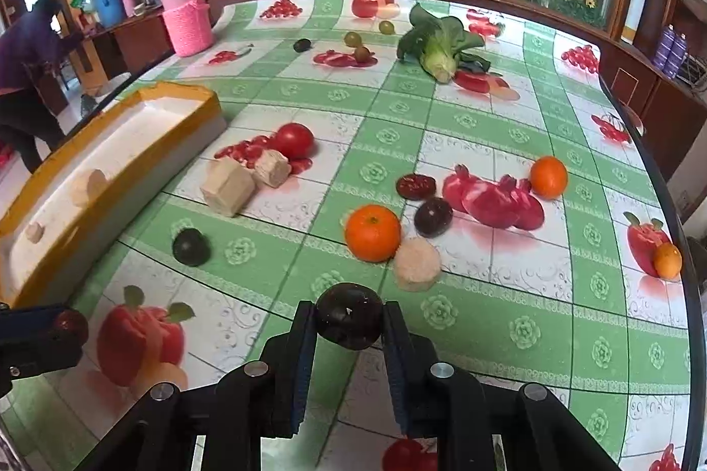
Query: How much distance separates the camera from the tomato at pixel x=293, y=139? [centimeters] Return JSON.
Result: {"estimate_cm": 23.7}
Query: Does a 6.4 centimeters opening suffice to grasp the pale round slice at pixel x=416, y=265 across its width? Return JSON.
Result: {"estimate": true}
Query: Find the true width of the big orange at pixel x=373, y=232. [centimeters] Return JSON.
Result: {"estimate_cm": 3.4}
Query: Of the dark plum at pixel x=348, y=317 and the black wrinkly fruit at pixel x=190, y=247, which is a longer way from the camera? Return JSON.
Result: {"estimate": "black wrinkly fruit"}
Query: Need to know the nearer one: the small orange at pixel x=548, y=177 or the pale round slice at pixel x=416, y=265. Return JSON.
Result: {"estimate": "pale round slice"}
